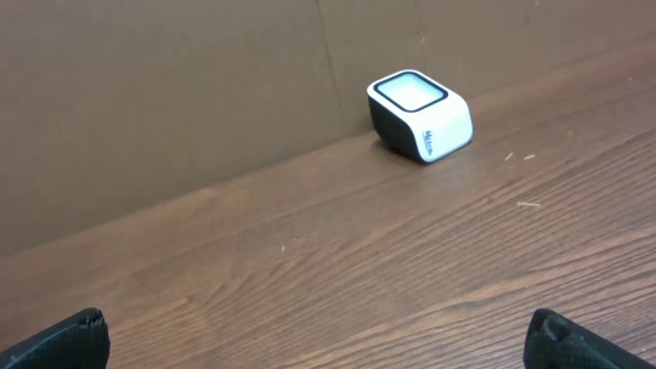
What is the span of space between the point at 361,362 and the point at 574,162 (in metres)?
0.321

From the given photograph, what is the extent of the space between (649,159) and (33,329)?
66.3 centimetres

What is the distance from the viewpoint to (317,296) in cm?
35.0

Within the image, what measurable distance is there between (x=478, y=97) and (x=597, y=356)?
0.636 m

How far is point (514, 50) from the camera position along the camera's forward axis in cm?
65.1

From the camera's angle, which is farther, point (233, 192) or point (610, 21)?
point (610, 21)

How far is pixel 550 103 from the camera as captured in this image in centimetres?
56.9

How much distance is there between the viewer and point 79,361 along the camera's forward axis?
8.1 cm

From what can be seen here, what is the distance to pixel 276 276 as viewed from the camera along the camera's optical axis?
38.8 centimetres

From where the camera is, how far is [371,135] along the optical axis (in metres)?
0.629

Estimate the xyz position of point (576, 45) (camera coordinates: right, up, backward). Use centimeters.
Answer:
(41.2, 23.1, -67.3)

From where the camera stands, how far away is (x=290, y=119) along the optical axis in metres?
0.610

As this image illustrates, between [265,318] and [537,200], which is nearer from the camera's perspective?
[265,318]

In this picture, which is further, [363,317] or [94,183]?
[94,183]

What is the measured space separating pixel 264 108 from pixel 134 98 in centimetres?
18.3

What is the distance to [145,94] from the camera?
54.5cm

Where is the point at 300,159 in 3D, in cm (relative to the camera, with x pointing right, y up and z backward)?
(-4.3, 3.8, -61.2)

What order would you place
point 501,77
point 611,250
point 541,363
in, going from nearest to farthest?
point 541,363, point 611,250, point 501,77

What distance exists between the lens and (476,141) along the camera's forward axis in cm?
52.3

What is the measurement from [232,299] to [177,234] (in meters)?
0.175

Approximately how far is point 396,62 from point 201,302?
447 mm

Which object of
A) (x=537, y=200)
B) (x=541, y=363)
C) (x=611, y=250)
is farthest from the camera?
(x=537, y=200)

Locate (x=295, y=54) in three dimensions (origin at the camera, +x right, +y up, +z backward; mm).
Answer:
(-47, 189, -572)
